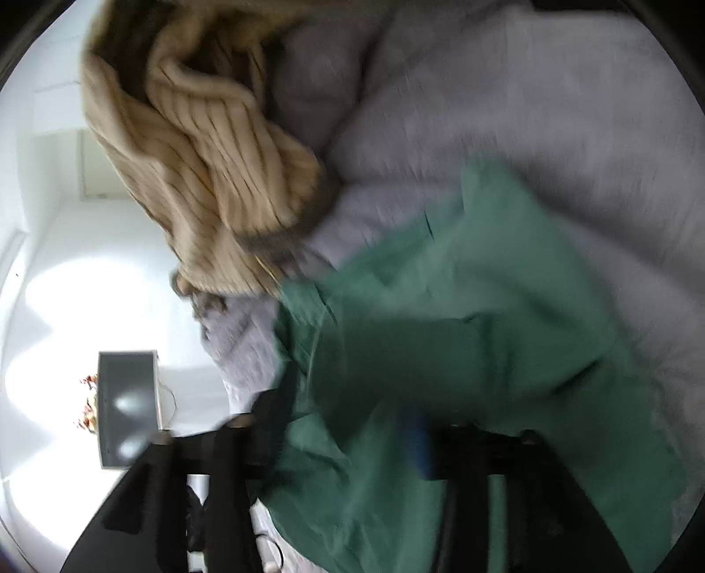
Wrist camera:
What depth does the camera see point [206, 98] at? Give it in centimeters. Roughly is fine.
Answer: 19cm.
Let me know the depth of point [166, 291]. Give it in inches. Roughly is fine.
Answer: 67in.
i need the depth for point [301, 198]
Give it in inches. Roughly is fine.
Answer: 10in.
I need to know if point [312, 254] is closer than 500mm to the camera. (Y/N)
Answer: Y.
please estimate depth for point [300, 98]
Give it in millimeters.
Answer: 223mm.
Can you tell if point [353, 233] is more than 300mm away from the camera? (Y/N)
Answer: N.
